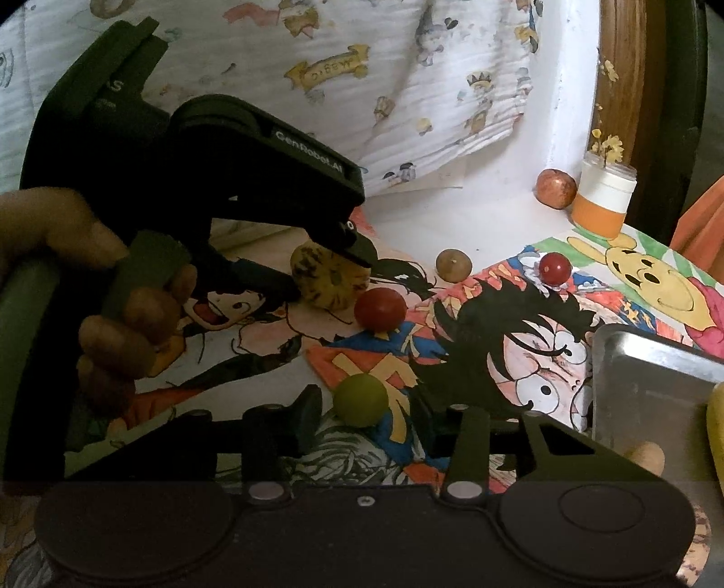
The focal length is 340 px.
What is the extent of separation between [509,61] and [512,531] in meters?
0.421

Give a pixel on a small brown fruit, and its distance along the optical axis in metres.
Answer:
[454,266], 0.252 metres

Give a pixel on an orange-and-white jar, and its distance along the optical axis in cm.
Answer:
[604,199], 33.6 cm

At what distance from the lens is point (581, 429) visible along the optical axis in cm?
15.5

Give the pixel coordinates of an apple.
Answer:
[555,189]

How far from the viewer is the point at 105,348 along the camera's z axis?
7.1 cm

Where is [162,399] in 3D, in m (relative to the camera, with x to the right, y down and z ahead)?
(-0.113, 0.048, 0.159)

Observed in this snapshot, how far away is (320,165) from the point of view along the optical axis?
0.115m

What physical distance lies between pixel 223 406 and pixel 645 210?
0.783 m

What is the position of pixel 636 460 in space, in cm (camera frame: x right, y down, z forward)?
(13.3, 7.3, 11.5)

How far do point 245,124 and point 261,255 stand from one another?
19.0 cm

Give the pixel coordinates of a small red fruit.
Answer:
(554, 268)

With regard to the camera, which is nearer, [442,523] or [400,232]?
[442,523]

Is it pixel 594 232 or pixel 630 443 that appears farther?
pixel 594 232

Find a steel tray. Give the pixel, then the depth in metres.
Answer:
(652,385), 0.173 metres

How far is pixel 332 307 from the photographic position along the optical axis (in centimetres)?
22.2

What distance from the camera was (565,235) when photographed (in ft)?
1.186

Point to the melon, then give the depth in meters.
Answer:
[328,283], 0.206 meters

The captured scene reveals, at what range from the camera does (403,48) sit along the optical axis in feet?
0.725

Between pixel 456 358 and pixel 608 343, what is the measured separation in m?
0.121

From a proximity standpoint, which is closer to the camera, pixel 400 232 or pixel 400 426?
pixel 400 426

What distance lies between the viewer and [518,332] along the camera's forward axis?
8.58 inches

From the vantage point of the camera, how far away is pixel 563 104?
40.1cm
